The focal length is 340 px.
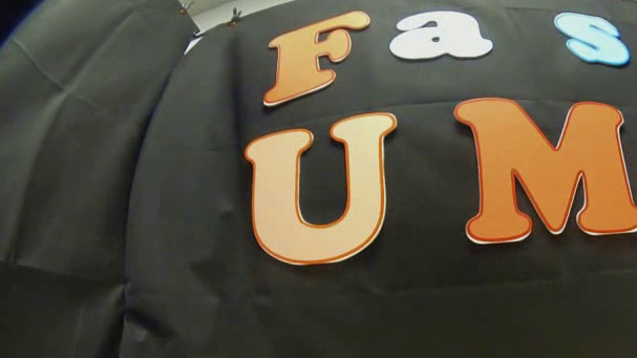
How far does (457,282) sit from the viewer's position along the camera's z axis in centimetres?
54.7

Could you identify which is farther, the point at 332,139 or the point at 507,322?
the point at 332,139

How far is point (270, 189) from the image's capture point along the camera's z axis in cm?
74.0

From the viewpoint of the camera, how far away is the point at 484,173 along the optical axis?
601 millimetres

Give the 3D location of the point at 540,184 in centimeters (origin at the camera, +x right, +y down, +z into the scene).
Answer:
(42.6, -0.8, 55.6)

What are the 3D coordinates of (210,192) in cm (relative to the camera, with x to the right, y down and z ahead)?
(-26.0, 2.3, 78.1)

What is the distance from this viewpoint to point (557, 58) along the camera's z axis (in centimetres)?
69.3

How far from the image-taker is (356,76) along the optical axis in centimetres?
81.1

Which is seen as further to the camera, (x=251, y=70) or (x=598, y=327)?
(x=251, y=70)

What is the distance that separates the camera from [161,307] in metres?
0.650

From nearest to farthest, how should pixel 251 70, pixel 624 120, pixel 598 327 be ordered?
pixel 598 327 < pixel 624 120 < pixel 251 70

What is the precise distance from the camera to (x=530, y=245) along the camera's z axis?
1.736 ft

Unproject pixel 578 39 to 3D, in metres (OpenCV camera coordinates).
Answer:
(0.650, -0.516, 0.675)

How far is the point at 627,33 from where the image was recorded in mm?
620

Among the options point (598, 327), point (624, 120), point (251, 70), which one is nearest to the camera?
point (598, 327)

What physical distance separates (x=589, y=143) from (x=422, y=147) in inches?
14.85

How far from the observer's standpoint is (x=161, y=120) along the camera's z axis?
34.55 inches

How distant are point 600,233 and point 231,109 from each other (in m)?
0.948

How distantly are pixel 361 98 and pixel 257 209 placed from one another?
36.4 centimetres

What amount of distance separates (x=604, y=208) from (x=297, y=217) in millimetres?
636

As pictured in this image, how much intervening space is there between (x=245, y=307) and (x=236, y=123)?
513 mm

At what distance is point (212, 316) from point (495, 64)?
0.947m

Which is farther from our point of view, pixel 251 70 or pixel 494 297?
pixel 251 70
